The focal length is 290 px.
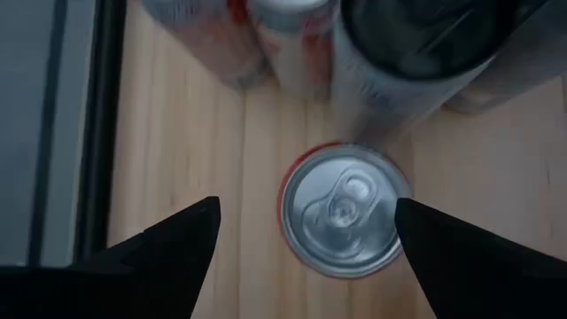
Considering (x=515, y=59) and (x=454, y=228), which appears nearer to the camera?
(x=454, y=228)

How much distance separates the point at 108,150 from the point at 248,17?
7.30 inches

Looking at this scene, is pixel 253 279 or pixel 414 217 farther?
pixel 253 279

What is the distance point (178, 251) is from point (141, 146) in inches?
8.85

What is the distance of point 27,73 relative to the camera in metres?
0.29

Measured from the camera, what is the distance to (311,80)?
0.21 metres

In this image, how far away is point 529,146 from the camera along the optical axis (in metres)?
0.22

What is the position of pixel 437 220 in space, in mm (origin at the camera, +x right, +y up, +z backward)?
(45, -17, -84)

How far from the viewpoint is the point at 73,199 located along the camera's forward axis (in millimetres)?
261

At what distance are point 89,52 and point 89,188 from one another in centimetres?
12.9

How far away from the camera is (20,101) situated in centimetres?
29.1

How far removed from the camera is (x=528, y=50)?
0.444ft

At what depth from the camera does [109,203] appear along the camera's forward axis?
262mm

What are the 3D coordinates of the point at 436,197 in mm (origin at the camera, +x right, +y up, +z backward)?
(119, -28, -225)

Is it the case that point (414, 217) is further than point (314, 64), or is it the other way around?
point (314, 64)

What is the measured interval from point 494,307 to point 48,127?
0.36 metres

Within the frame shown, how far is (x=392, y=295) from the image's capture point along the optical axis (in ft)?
0.73
